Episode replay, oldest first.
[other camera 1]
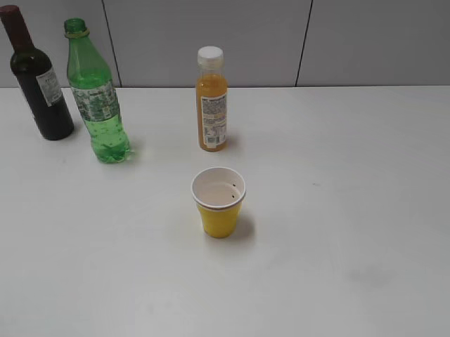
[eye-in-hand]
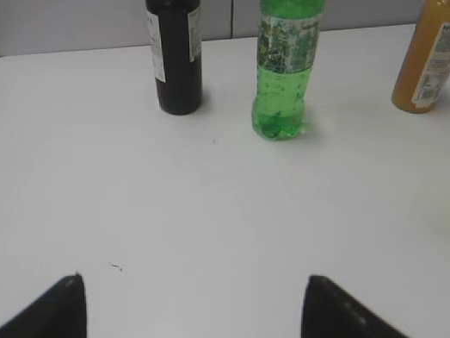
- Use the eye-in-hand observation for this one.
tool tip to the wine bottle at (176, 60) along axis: 39 cm.
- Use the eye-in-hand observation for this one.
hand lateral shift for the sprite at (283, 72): Right 9 cm.
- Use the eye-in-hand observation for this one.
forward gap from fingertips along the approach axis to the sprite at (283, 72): 33 cm.
